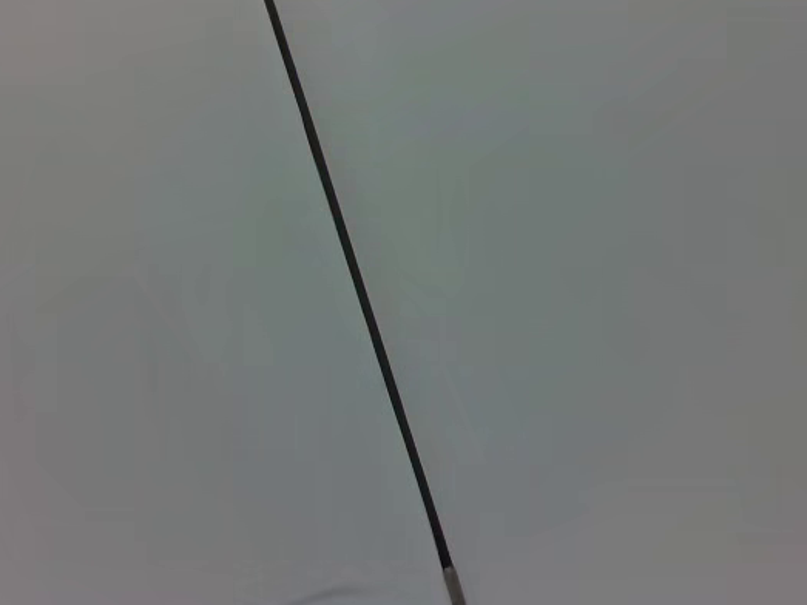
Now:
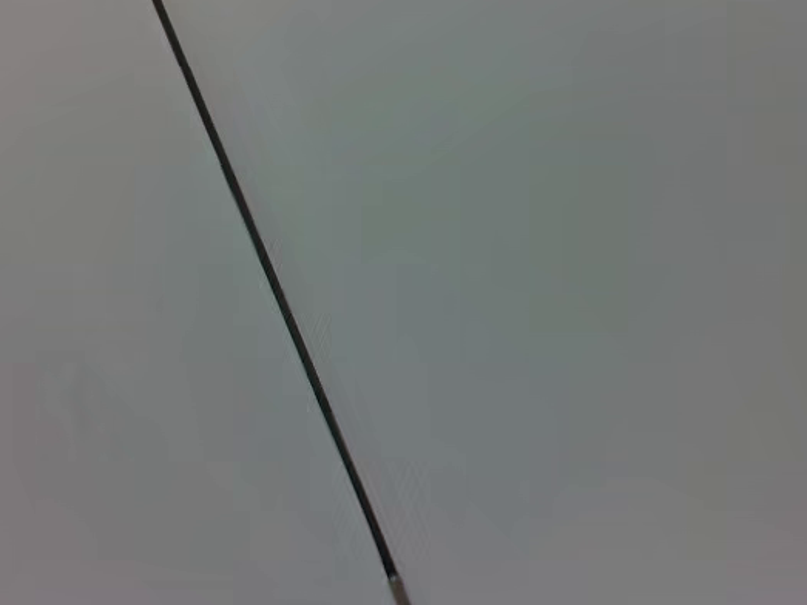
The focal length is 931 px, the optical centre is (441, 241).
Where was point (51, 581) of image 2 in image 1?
[107, 536]
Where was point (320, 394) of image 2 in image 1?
[388, 375]
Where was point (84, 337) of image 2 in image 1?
[158, 296]
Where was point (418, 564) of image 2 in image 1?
[475, 558]
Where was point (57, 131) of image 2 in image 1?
[147, 88]
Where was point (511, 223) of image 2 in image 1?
[599, 217]
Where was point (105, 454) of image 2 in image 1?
[170, 415]
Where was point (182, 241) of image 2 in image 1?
[262, 208]
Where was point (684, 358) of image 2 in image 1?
[771, 375]
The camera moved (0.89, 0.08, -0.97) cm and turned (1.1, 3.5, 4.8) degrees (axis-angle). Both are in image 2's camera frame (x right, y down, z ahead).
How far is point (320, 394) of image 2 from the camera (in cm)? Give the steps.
Same point in image 1: (388, 375)
Lens distortion: small
Corrected for the turn = (388, 375) rotated by (-1.1, -3.5, -4.8) degrees = (343, 400)
Parallax in x = 343 - 320 = 23 px
Pixels from centre = 343 - 441 = -98 px
Depth = (focal length * move right - pixels from centre * move ahead) / parallax = (931 * 0.89 - (-98) * (-0.97)) / 23 = (828.59 - 95.06) / 23 = 733.53 / 23 = 31.9 cm
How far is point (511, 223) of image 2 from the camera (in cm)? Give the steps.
Same point in image 1: (599, 217)
Lens distortion: small
Corrected for the turn = (599, 217) rotated by (-1.1, -3.5, -4.8) degrees = (539, 224)
Parallax in x = 539 - 511 = 28 px
Pixels from centre = 539 - 441 = 98 px
Depth = (focal length * move right - pixels from centre * move ahead) / parallax = (931 * 0.89 - 98 * (-0.97)) / 28 = (828.59 - (-95.06)) / 28 = 923.65 / 28 = 33.0 cm
